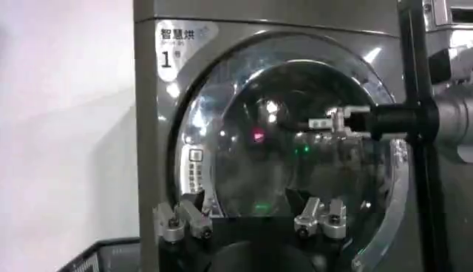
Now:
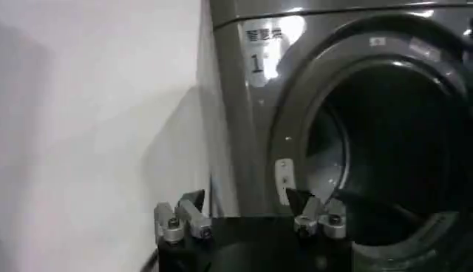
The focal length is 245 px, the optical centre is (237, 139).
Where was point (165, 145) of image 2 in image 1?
[119, 139]
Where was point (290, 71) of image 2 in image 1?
[198, 70]
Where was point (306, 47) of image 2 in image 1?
[216, 50]
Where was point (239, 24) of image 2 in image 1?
[156, 22]
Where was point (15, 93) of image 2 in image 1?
out of view
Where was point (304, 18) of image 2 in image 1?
[216, 23]
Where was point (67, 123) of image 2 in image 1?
[18, 108]
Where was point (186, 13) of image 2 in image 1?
hidden
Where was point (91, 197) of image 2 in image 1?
[35, 185]
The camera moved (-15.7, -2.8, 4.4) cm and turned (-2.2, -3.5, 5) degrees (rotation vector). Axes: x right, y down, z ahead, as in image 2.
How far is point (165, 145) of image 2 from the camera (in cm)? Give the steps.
In image 1: (119, 139)
Lens distortion: small
With the camera's turn undone = (119, 139) rotated by (2.2, 3.5, -5) degrees = (137, 139)
Shift in x = 137 - 165 = -28 px
Pixels from centre = 137 - 237 = -100 px
Depth = (focal length * move right - pixels from centre * move ahead) / shift = (245 * (-15.7) - (-100) * 4.4) / (-28) = (-3846.5 - (-440)) / (-28) = -3406.5 / (-28) = 121.7 cm
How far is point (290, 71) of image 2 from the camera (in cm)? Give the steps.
In image 1: (198, 70)
Lens distortion: small
With the camera's turn undone = (198, 70) rotated by (2.2, 3.5, -5) degrees = (207, 63)
Shift in x = 207 - 290 = -83 px
Pixels from centre = 207 - 237 = -30 px
Depth = (focal length * move right - pixels from centre * move ahead) / shift = (245 * (-15.7) - (-30) * 4.4) / (-83) = (-3846.5 - (-132)) / (-83) = -3714.5 / (-83) = 44.8 cm
